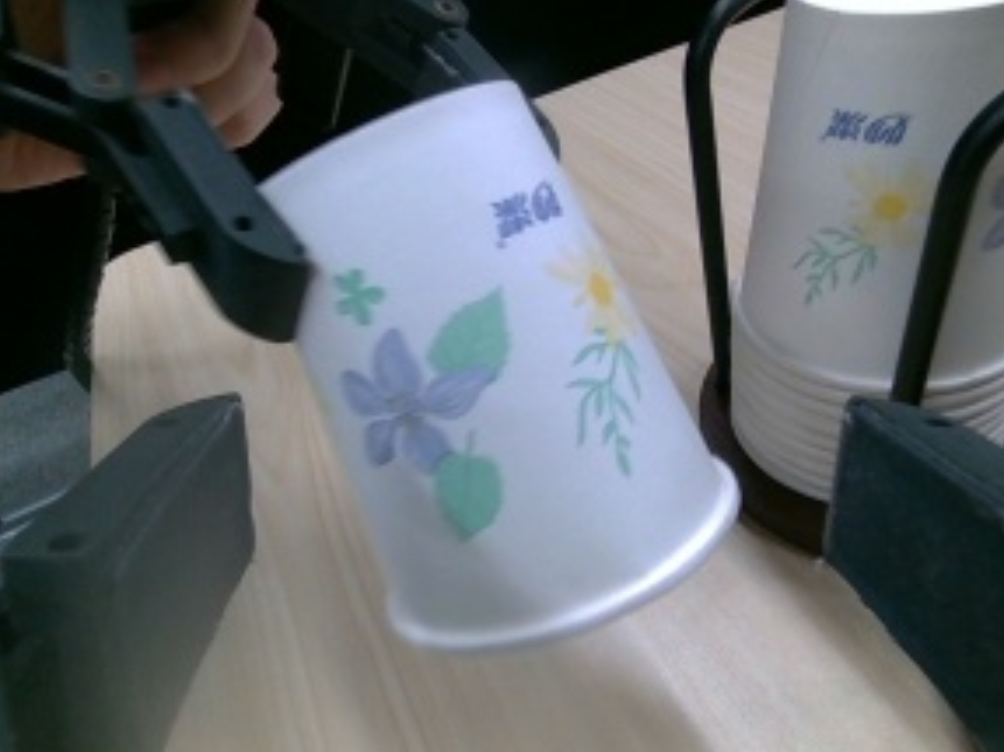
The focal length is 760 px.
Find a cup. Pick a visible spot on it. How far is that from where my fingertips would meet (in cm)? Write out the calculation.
Where the fingertips would meet: pixel (530, 431), depth ≈ 11.2 cm
Cup: pixel (547, 491), depth ≈ 12.2 cm
Forward = object depth - fingertip depth = 12.2 - 11.2 = 1.0 cm
Right of the fingertips ≈ 0.3 cm
Down from the fingertips ≈ 1.0 cm
Straight-line distance = √(forward² + right² + down²) = √(1.0² + 0.3² + 1.0²) = 1.4 cm
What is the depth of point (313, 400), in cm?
30.6
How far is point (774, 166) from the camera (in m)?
0.172
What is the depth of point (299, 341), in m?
0.129
